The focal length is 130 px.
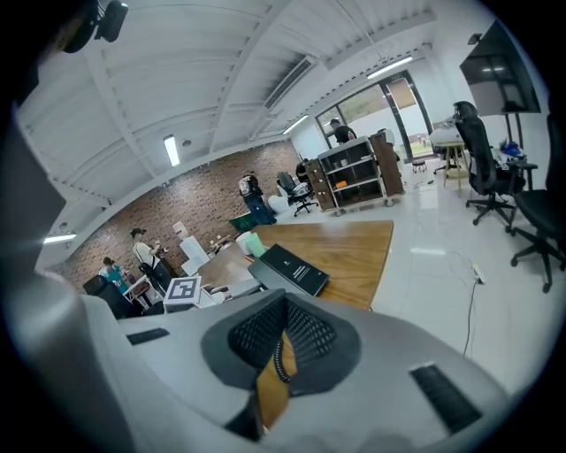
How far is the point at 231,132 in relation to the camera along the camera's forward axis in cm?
286.5

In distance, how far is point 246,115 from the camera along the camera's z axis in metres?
2.51

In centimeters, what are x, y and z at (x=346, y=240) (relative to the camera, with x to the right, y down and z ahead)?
(19.2, 4.8, 39.6)

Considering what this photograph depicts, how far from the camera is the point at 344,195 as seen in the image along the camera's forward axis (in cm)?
208.5

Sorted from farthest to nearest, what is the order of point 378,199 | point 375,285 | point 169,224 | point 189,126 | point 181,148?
1. point 169,224
2. point 181,148
3. point 189,126
4. point 378,199
5. point 375,285

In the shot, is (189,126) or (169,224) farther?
(169,224)

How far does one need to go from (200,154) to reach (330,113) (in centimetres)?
393.4

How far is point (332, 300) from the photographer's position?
0.799 ft

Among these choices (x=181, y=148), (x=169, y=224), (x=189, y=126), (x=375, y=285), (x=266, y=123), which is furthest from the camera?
(x=266, y=123)

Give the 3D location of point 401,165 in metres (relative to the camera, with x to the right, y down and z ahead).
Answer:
(2.721, -1.375, 2.368)

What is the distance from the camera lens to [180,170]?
2.76m

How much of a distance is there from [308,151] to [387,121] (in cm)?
263.4

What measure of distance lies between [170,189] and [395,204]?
15.030ft

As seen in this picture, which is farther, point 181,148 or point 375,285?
point 181,148

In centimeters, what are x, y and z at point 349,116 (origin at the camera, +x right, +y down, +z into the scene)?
(185.4, -311.2, 297.9)

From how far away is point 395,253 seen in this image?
0.97 meters

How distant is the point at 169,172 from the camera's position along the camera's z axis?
2.60 m

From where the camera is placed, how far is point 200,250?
2691 mm

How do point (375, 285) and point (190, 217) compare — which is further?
point (190, 217)

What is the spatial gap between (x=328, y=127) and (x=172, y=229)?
206.01 inches

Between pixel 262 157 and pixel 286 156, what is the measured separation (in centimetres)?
95.0

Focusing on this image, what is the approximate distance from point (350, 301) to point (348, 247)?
172 mm

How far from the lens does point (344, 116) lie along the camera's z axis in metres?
3.07
